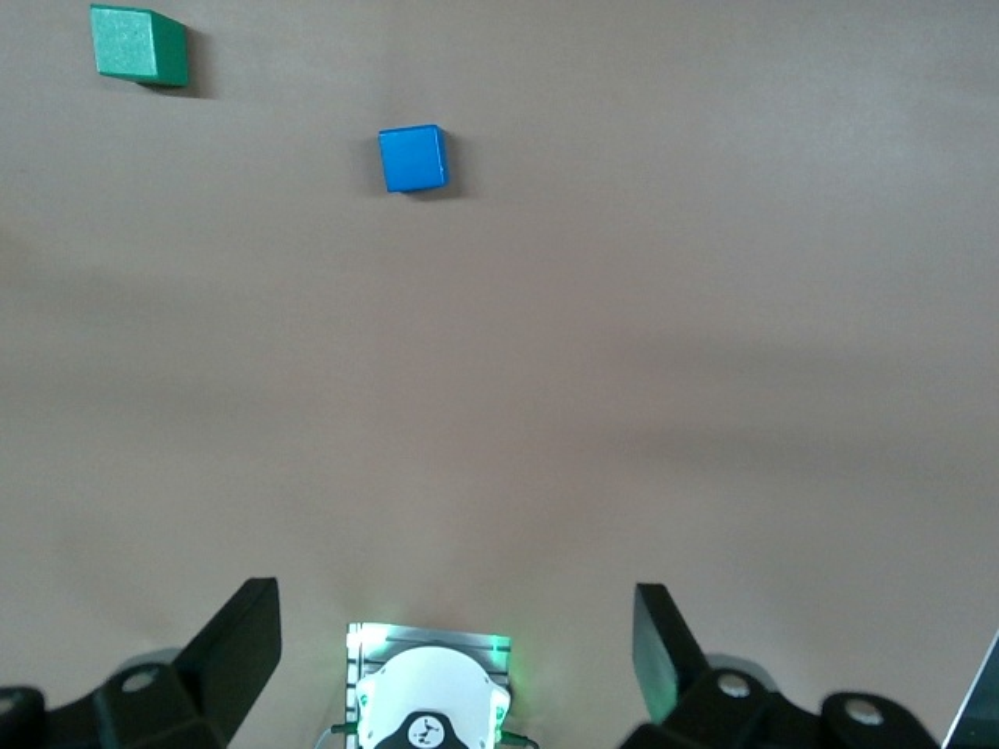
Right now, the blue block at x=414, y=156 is 43 centimetres from the gripper tips.
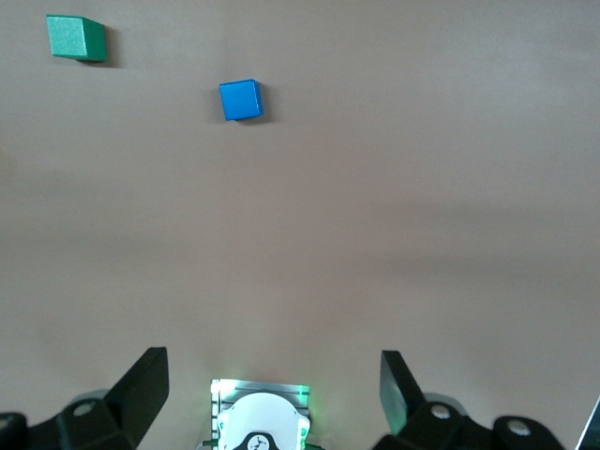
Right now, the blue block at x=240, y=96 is 43 centimetres from the gripper tips.
